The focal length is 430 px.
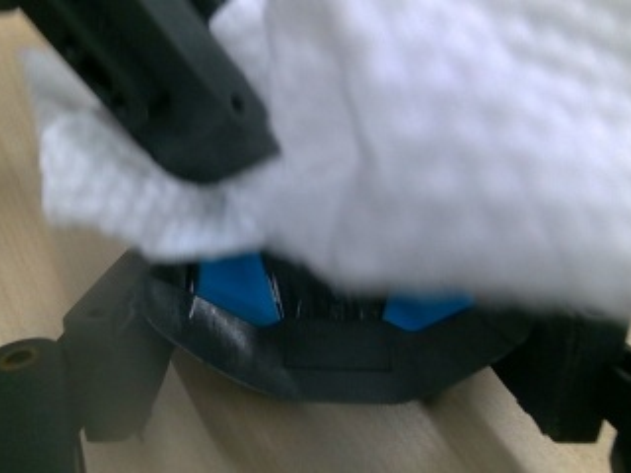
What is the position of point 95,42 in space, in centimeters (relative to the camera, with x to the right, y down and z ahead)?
(-3.4, -3.0, 6.3)

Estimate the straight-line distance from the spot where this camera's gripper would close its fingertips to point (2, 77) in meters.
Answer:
0.13

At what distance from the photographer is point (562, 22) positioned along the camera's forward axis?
0.06m

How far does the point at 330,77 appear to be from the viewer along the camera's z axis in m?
0.07

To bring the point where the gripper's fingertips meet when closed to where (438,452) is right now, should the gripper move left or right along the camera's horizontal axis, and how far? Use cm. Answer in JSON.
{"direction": "right", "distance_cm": 2.6}

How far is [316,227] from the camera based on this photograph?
0.07 metres

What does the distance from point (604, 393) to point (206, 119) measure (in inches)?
2.93

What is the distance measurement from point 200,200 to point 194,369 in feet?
0.14

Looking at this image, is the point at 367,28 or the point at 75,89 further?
the point at 75,89

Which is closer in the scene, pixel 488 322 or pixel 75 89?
pixel 488 322

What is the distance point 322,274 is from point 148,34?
0.04 metres

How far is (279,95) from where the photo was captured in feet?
0.23

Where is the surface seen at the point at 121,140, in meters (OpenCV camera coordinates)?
(-0.039, -0.019, 0.083)

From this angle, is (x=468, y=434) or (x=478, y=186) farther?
(x=468, y=434)

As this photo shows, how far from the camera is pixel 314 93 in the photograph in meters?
0.07

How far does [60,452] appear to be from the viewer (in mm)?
44

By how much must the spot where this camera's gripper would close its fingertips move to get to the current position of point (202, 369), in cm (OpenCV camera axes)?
(-2.7, 2.5, -1.4)

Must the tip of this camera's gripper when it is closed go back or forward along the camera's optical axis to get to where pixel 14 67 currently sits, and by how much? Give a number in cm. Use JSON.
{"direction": "forward", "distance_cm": 3.5}

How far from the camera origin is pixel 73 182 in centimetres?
7.6

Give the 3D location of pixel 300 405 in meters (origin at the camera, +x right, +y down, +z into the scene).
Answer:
(-0.004, 0.038, 0.097)

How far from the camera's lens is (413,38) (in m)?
0.06

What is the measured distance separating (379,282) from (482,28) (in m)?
0.04

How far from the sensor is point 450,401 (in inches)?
3.89

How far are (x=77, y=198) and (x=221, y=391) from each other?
0.172 ft
